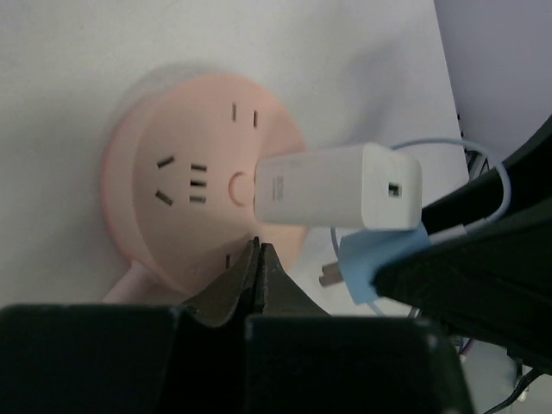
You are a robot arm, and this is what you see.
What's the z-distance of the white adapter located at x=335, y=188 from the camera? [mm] 127
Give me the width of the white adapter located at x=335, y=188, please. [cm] 3.0
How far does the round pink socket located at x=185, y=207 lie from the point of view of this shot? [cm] 13.0
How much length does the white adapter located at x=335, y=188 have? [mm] 74
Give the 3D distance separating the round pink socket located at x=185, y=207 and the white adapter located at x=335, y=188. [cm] 5.8
